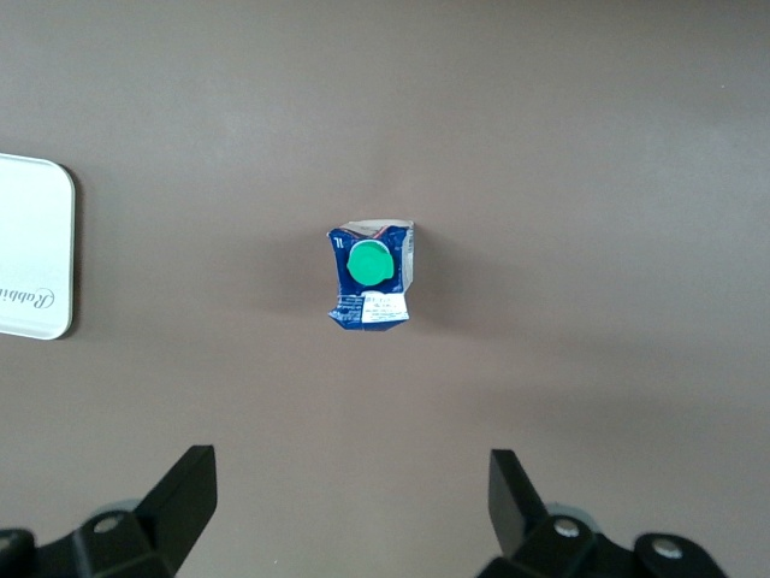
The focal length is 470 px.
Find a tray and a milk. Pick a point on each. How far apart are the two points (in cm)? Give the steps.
Tray: pixel (36, 248), depth ≈ 56.4 cm
Milk: pixel (371, 275), depth ≈ 34.5 cm
Offset across the image ≈ 42.0 cm
Depth offset = 56.4 - 34.5 = 21.9 cm
Distance = √(offset across the image² + depth offset²) = √(42.0² + 21.9²) = 47.4 cm
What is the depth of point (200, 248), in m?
0.560
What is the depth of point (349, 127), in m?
0.523
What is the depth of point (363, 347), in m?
0.565
